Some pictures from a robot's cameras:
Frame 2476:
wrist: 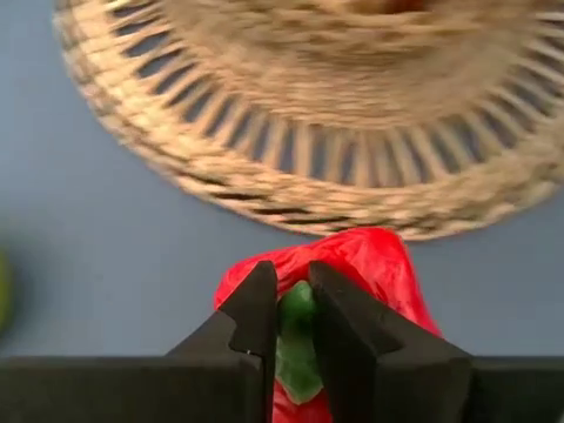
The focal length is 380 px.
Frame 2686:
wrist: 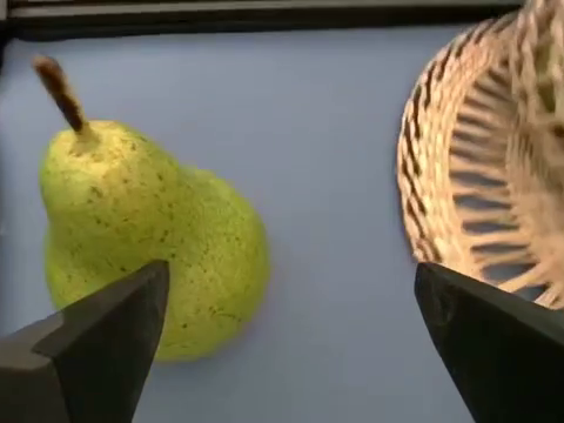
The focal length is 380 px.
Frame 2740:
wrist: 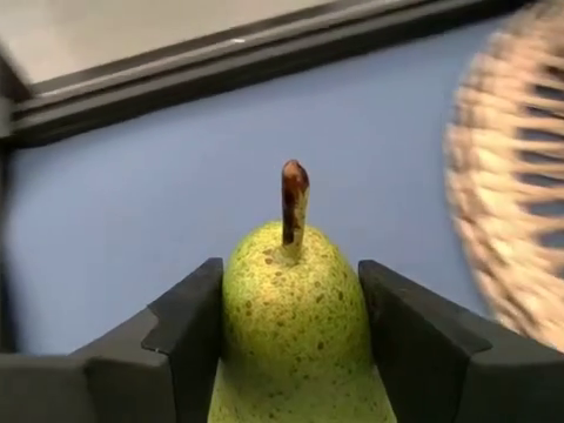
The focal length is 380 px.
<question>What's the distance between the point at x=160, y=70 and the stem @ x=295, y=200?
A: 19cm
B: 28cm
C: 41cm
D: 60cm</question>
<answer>A</answer>
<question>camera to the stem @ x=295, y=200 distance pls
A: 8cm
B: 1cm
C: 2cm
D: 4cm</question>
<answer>A</answer>
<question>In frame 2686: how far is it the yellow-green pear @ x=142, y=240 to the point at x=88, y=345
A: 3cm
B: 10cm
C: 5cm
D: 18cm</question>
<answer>C</answer>
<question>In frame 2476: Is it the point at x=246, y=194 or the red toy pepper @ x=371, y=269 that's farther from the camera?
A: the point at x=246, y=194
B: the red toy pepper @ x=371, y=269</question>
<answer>A</answer>
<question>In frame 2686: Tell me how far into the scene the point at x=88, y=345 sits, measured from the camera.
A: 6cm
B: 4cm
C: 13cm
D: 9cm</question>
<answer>A</answer>
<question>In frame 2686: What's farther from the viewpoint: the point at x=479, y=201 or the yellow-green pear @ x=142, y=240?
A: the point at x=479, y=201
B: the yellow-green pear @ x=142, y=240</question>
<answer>A</answer>
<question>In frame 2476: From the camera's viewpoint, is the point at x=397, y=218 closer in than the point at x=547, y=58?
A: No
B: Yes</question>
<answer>B</answer>
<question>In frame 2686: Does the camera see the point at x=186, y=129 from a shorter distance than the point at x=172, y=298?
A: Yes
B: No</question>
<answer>B</answer>
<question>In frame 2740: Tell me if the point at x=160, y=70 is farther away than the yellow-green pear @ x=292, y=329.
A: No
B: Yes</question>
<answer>B</answer>
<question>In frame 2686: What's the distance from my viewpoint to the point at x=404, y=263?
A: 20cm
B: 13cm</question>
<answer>A</answer>
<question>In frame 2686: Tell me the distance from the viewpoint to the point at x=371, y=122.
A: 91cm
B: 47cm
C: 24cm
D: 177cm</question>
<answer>C</answer>
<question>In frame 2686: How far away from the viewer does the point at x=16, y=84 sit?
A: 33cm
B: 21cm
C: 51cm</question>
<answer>B</answer>
